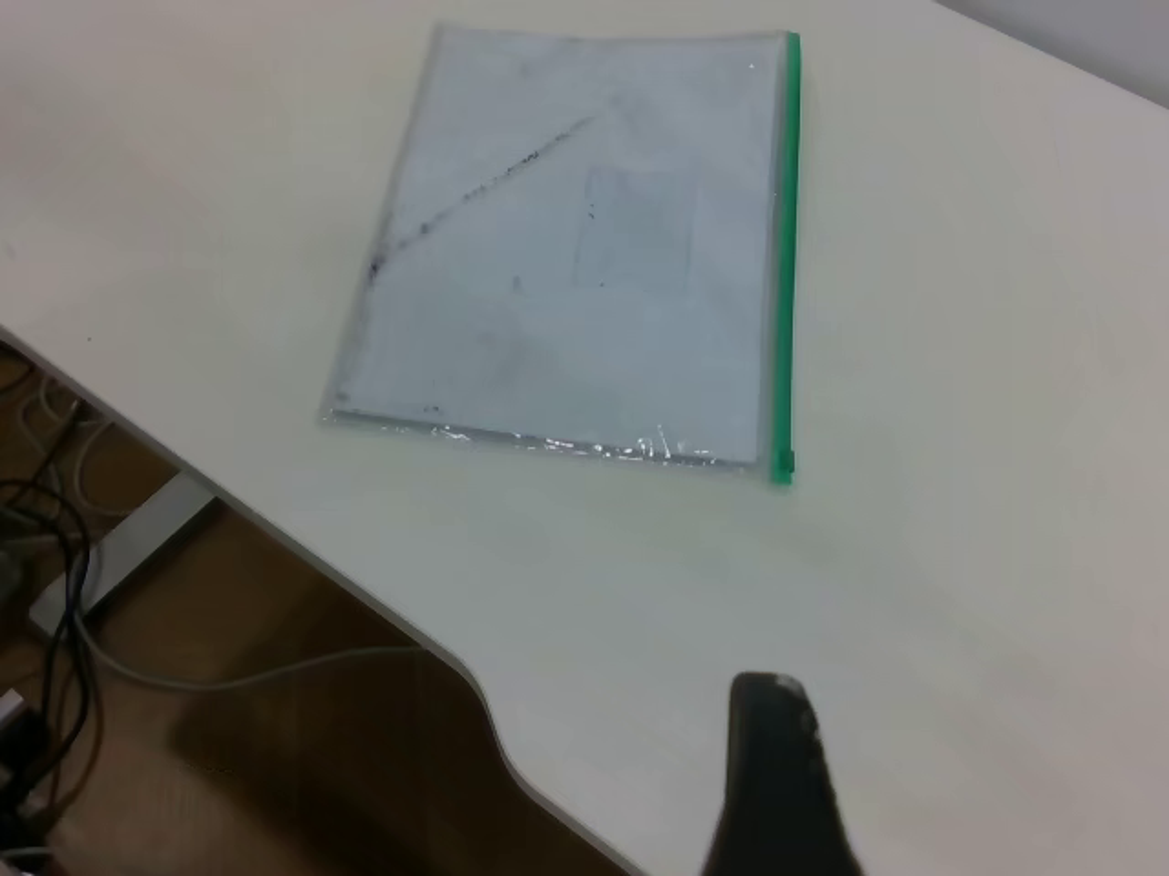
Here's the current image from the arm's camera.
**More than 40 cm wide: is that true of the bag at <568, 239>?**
No.

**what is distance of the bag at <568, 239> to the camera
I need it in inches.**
Approximately 24.8 in.

